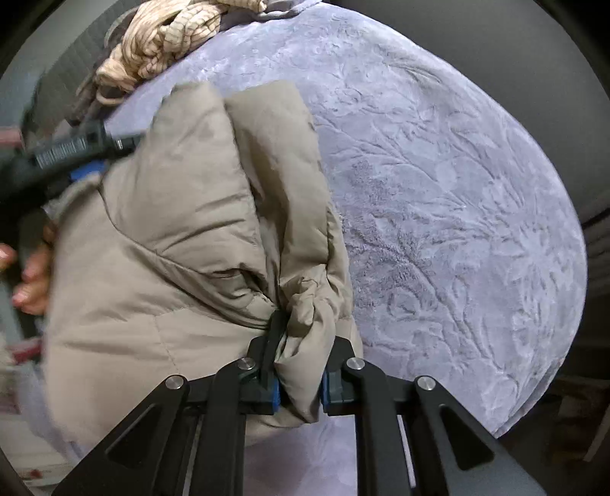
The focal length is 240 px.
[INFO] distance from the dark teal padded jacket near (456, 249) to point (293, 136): no dark teal padded jacket visible
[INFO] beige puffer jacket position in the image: (183, 237)
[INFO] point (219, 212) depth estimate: 12.2 cm
